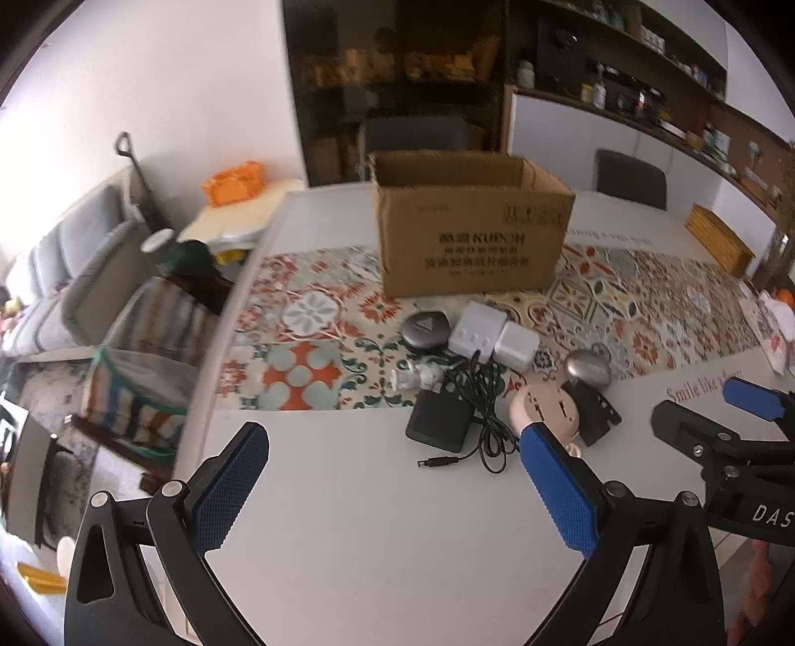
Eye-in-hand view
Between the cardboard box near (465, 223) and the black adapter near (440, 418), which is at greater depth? the cardboard box
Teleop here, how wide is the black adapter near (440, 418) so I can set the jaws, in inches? 2.0 inches
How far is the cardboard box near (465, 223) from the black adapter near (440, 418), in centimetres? 20.4 centimetres
